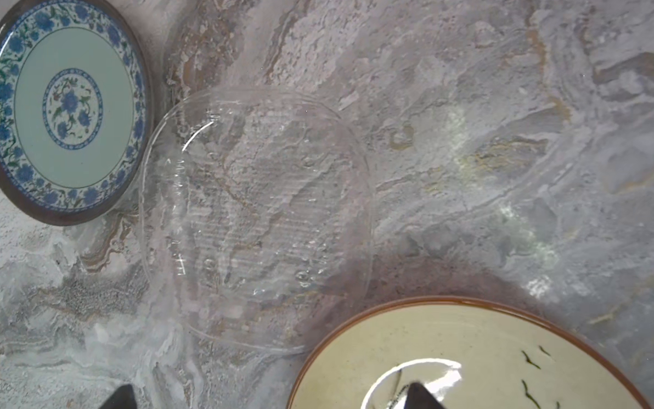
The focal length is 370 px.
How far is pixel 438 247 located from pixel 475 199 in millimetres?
31

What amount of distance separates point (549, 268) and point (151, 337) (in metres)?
0.248

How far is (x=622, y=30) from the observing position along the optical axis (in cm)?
19.8

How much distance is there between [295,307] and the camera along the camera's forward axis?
234mm

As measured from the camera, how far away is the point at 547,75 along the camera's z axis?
0.204m

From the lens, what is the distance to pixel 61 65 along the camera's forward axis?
0.238 m

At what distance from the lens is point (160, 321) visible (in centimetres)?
24.8

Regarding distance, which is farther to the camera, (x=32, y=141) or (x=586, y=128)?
(x=32, y=141)

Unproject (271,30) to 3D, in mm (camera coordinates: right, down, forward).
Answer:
(-35, -99, 219)

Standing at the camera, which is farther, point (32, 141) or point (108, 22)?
point (32, 141)

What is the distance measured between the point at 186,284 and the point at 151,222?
1.85 inches

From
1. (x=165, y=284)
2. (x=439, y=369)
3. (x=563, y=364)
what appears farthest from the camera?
(x=165, y=284)

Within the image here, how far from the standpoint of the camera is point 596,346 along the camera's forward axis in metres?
0.214

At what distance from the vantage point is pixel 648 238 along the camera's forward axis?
20.6 cm

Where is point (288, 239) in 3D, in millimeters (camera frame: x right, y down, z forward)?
(-25, 20, 230)

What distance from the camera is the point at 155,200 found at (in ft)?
0.788

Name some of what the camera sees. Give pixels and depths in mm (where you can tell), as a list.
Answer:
- blue-patterned plate (66, 104): 240 mm
- clear glass plate (257, 215)

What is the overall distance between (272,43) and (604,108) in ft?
0.566
